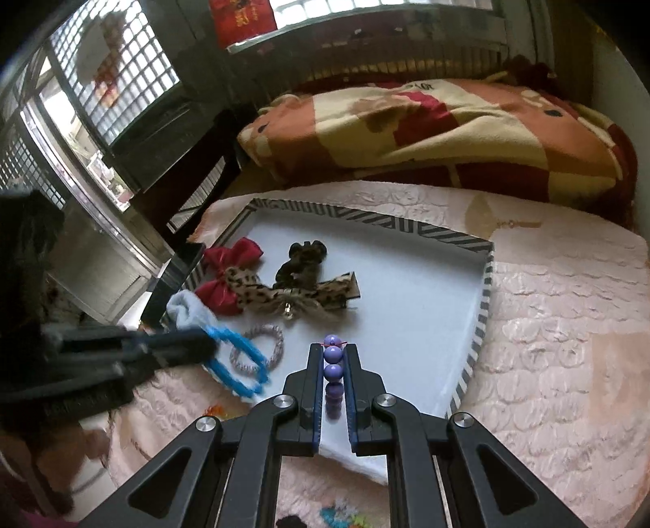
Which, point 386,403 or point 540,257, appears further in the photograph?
point 540,257

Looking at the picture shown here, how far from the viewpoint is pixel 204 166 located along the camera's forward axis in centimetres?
50.8

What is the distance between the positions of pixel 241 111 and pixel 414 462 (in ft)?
2.56

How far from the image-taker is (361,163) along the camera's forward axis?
301mm

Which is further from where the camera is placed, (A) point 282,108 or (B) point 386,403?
(A) point 282,108

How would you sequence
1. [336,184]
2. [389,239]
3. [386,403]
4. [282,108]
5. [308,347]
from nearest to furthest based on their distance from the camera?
[386,403] → [308,347] → [389,239] → [336,184] → [282,108]

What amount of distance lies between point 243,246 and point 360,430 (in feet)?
0.95

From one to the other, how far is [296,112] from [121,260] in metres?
2.00

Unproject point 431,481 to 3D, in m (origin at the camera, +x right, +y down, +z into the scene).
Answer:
(0.025, 0.047, 0.043)

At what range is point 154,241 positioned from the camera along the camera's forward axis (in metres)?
1.72

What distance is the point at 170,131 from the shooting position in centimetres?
60.8

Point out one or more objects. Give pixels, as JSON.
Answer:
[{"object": "purple bead bracelet", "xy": [333, 361]}, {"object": "black scrunchie", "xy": [290, 522]}, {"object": "blue bead bracelet", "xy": [238, 366]}]

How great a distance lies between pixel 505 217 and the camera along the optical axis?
23.4cm

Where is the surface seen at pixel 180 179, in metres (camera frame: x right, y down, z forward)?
(-0.320, -0.233, 0.440)

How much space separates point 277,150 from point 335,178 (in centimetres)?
9.2

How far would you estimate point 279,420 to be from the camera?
2.75 inches

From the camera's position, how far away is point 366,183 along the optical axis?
0.984 ft

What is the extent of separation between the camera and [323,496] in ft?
0.51
